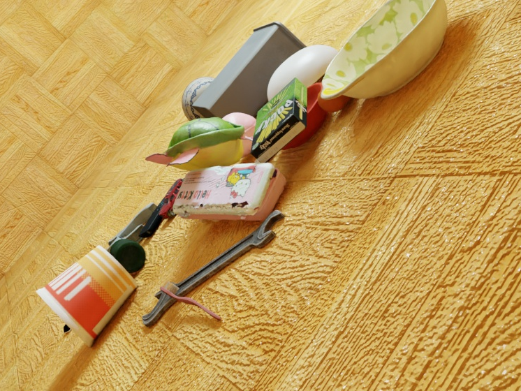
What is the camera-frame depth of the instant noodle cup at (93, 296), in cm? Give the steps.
Opposite edges: (61, 320), (120, 264)
Actual span parallel to the image plane: about 13.3 cm
Apparent span = sqrt((120 - 61)^2 + (320 - 264)^2) = 81 px
Focal length: about 640 px
Distance = focal length * actual span / apparent span = 640 * 13.3 / 81 = 105.1 cm
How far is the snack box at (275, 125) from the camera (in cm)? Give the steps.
Opposite edges: (251, 148), (307, 98)
Actual span parallel to the image plane: about 10.7 cm
Apparent span = sqrt((307 - 251)^2 + (148 - 98)^2) = 75 px
Distance = focal length * actual span / apparent span = 640 * 10.7 / 75 = 91.3 cm
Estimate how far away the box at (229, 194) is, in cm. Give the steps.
Opposite edges: (178, 189), (283, 189)
Actual span parallel to the image plane: about 14.6 cm
Apparent span = 283 - 178 = 105 px
Distance = focal length * actual span / apparent span = 640 * 14.6 / 105 = 89.0 cm
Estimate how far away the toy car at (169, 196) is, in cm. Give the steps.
Opposite edges: (176, 179), (168, 217)
Actual span parallel to the image plane: about 7.4 cm
Apparent span = sqrt((176 - 168)^2 + (217 - 179)^2) = 39 px
Distance = focal length * actual span / apparent span = 640 * 7.4 / 39 = 121.4 cm
